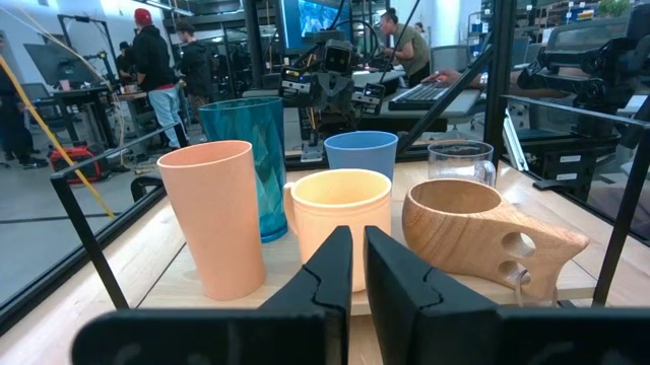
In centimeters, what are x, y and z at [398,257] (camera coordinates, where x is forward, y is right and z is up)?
(8.0, 1.7, -1.7)

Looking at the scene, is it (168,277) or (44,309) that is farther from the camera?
(44,309)

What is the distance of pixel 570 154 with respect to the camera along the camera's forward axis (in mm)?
746

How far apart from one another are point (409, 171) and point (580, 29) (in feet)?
1.758

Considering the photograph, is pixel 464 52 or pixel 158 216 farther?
pixel 464 52

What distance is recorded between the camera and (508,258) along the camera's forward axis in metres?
0.259

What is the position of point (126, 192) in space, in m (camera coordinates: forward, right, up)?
(3.335, -2.055, -0.062)

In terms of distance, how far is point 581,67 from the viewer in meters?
0.692

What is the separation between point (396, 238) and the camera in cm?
36.1

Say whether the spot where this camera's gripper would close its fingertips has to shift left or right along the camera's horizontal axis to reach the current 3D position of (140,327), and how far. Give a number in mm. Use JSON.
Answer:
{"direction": "left", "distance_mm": 30}

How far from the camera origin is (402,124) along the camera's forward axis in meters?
0.970

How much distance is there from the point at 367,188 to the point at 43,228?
129.42 inches

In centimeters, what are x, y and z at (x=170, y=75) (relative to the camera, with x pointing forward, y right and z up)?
(367.8, -177.4, 124.7)

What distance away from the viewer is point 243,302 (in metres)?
0.285

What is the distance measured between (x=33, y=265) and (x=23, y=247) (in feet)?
1.149

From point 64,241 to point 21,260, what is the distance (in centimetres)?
25.3

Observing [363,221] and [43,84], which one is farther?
[43,84]

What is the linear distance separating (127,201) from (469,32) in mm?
3936

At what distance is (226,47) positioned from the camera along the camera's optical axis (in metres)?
3.940

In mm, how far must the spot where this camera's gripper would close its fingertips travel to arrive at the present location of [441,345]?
60

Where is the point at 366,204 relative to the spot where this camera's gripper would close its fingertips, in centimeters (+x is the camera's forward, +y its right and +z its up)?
(13.4, 1.8, 0.6)

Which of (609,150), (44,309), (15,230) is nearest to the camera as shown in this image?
(44,309)

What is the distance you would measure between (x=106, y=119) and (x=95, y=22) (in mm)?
1147

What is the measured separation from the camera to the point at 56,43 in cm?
365.1

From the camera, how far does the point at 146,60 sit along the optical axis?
3.508m

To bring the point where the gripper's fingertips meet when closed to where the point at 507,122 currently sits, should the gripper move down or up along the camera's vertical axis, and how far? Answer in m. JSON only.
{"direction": "up", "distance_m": 0.155}

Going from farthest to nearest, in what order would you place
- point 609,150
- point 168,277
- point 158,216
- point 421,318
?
point 609,150
point 158,216
point 168,277
point 421,318
